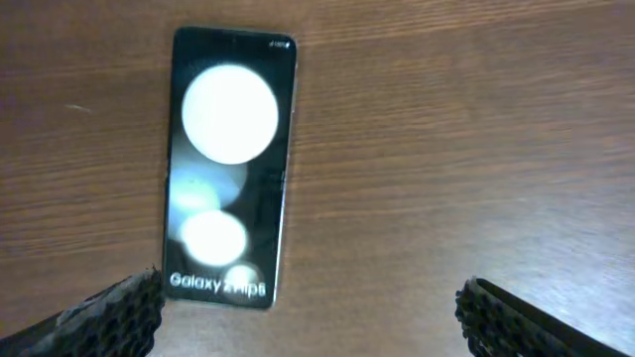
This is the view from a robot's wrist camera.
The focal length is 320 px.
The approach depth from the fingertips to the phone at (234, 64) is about 12.6cm.
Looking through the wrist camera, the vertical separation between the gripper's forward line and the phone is 5.0cm up.
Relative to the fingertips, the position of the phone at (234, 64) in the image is higher.
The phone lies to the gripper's left.
